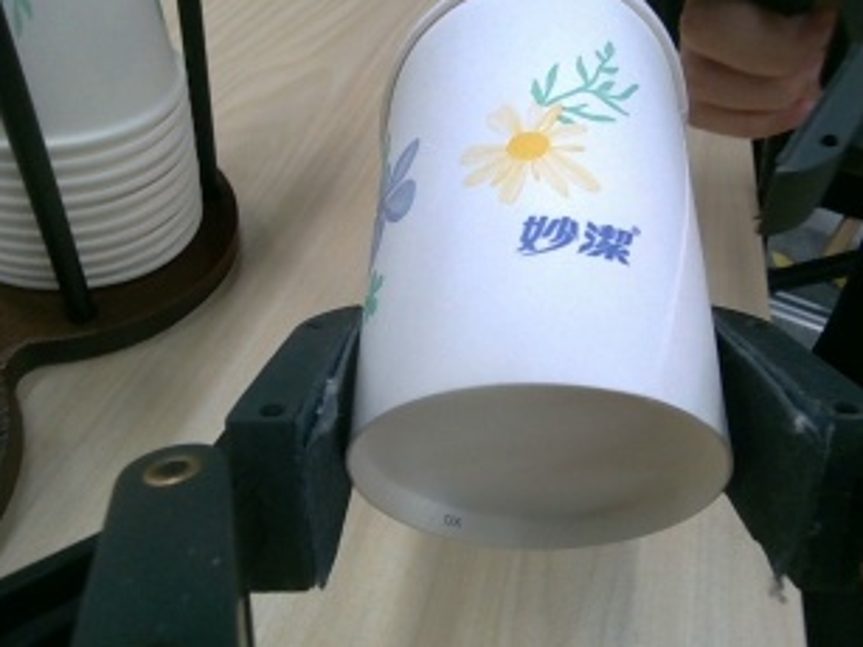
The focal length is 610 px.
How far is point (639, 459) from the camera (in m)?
0.076
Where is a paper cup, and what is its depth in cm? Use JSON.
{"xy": [541, 440], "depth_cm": 7.2}
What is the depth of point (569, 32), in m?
0.091
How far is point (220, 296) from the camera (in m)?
0.206
